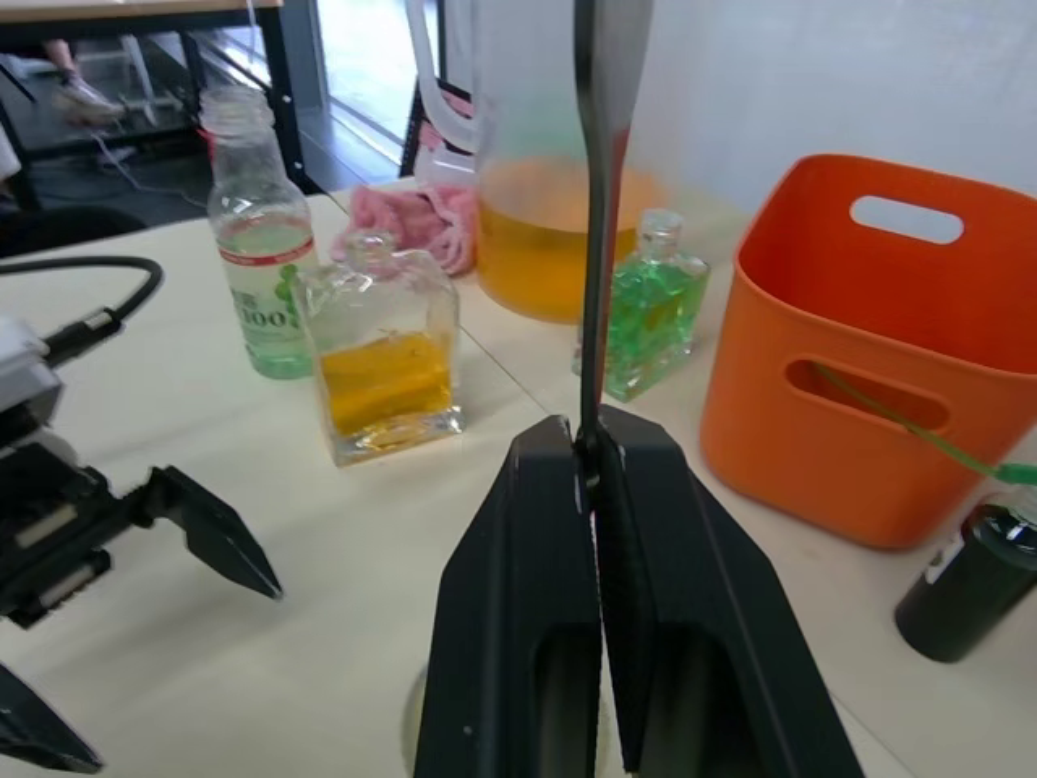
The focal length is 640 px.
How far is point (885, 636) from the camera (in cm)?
34.3
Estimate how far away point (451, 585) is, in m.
0.067
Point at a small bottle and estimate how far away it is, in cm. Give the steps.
Pixel: (256, 209)
Endpoints: (223, 87), (304, 374)
Apparent span = sqrt((304 - 223)**2 + (374 - 87)**2) = 298 px
Real span ~ 19.8 cm
Distance from the camera = focal length * real span / apparent span = 640 * 19.8 / 298 = 42.5 cm
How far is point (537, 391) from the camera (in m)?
0.486
